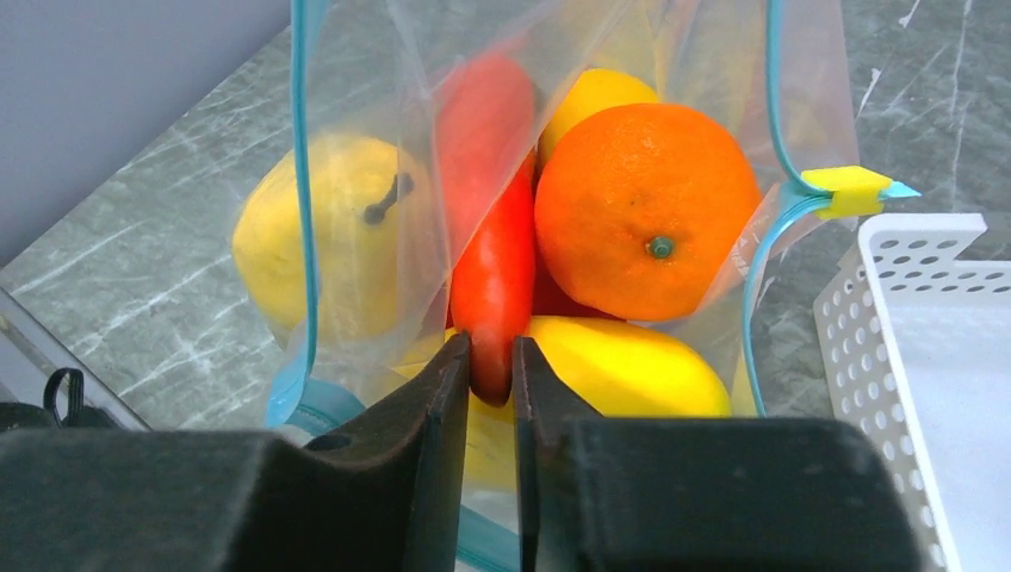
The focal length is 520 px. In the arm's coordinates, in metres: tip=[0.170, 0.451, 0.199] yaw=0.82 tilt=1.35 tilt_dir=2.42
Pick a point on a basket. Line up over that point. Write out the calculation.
Basket: at (915, 304)
Where the gripper would land: (494, 348)
Error right in the image ≈ 0.242 m
Error up in the image ≈ 0.091 m
Image right, in the arm's axes = (cos(yaw), sin(yaw)) = (cos(0.82), sin(0.82)) = (0.682, 0.731)
Image up, in the arm's axes = (-sin(yaw), cos(yaw)) = (-0.731, 0.682)
Move = error right × image right + error up × image up = 0.242 × (0.682, 0.731) + 0.091 × (-0.731, 0.682) = (0.099, 0.239) m
New position = tip + move = (0.170, 0.451) + (0.099, 0.239) = (0.269, 0.690) m
Length of the move = √(0.099² + 0.239²) = 0.259 m
Already lined up (within 0.02 m)? 0.259 ≥ 0.02, so no
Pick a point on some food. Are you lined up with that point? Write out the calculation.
Food: at (647, 187)
Where the gripper would land: (494, 348)
Error right in the image ≈ 0.046 m
Error up in the image ≈ 0.040 m
Image right, in the arm's axes = (cos(yaw), sin(yaw)) = (cos(0.82), sin(0.82)) = (0.682, 0.731)
Image up, in the arm's axes = (-sin(yaw), cos(yaw)) = (-0.731, 0.682)
Move = error right × image right + error up × image up = 0.046 × (0.682, 0.731) + 0.040 × (-0.731, 0.682) = (0.002, 0.061) m
New position = tip + move = (0.170, 0.451) + (0.002, 0.061) = (0.172, 0.512) m
Length of the move = √(0.002² + 0.061²) = 0.061 m
Lined up (within 0.02 m)? 0.061 ≥ 0.02, so no
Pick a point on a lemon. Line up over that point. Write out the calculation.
Lemon: at (605, 88)
Where the gripper would land: (494, 348)
Error right in the image ≈ 0.039 m
Error up in the image ≈ 0.099 m
Image right, in the arm's axes = (cos(yaw), sin(yaw)) = (cos(0.82), sin(0.82)) = (0.682, 0.731)
Image up, in the arm's axes = (-sin(yaw), cos(yaw)) = (-0.731, 0.682)
Move = error right × image right + error up × image up = 0.039 × (0.682, 0.731) + 0.099 × (-0.731, 0.682) = (-0.046, 0.096) m
New position = tip + move = (0.170, 0.451) + (-0.046, 0.096) = (0.124, 0.547) m
Length of the move = √((-0.046)² + 0.096²) = 0.106 m
Already lined up (within 0.02 m)? 0.106 ≥ 0.02, so no
